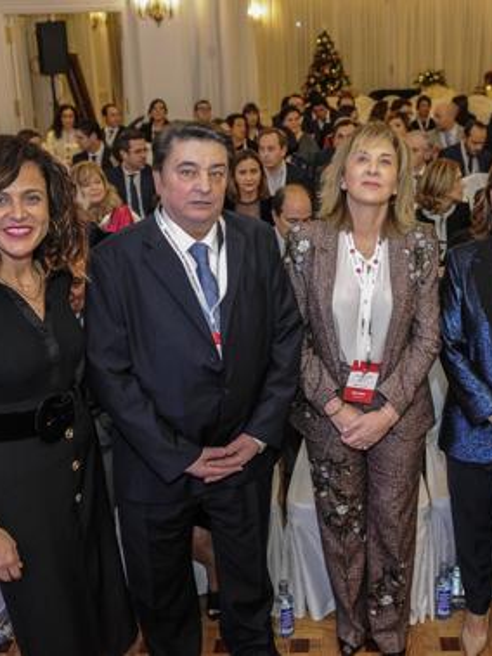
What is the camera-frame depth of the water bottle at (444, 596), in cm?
310.7
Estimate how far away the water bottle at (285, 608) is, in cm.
303.9
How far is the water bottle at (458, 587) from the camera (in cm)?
315.6
